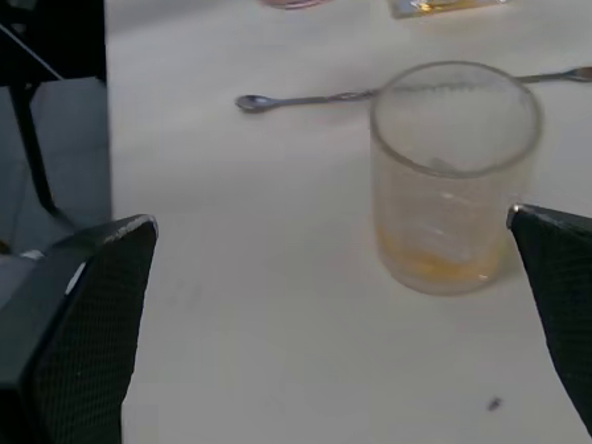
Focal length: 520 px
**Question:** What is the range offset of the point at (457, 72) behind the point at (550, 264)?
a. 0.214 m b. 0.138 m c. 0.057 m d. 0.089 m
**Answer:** b. 0.138 m

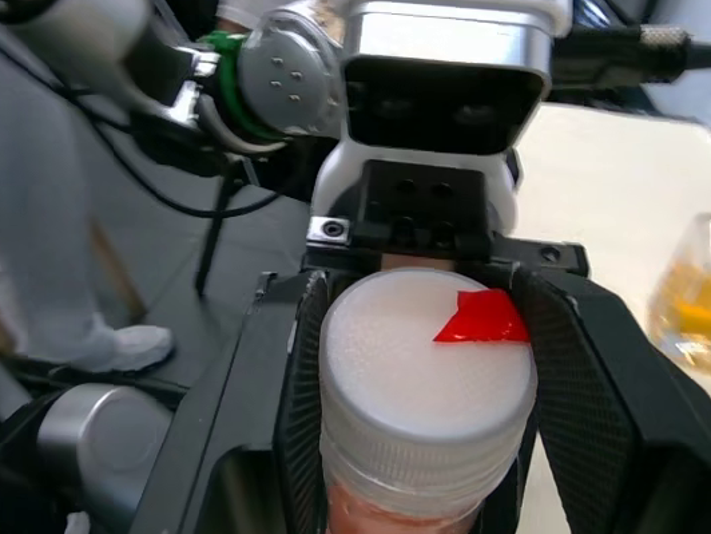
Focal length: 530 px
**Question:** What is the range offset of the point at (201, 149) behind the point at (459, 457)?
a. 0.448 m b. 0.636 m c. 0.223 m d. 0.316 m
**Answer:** c. 0.223 m

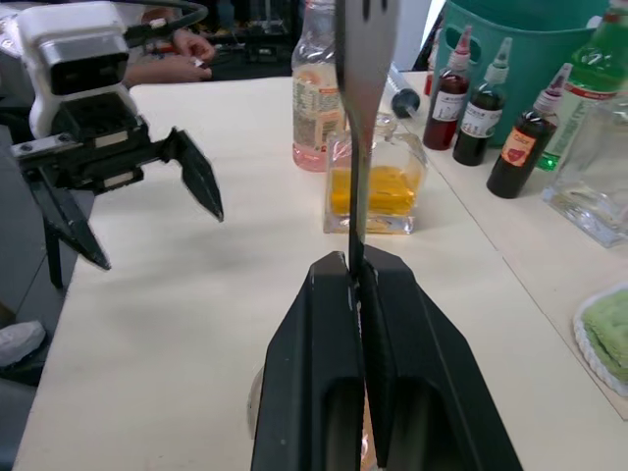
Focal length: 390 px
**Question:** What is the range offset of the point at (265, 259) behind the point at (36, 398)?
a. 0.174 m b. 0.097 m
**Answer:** b. 0.097 m

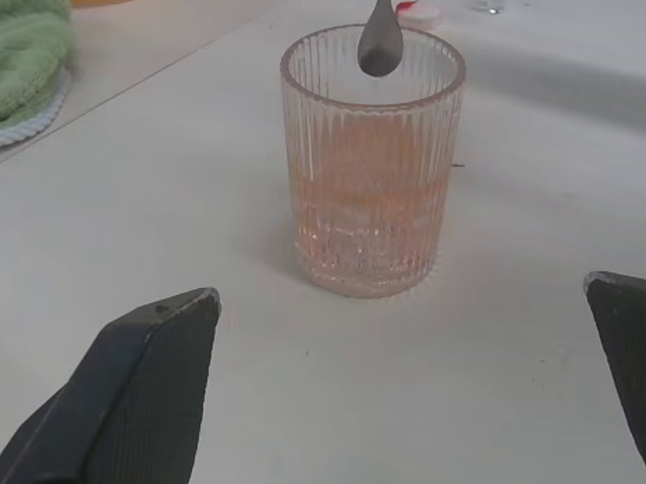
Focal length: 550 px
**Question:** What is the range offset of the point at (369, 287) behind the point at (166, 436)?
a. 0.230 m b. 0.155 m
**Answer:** b. 0.155 m

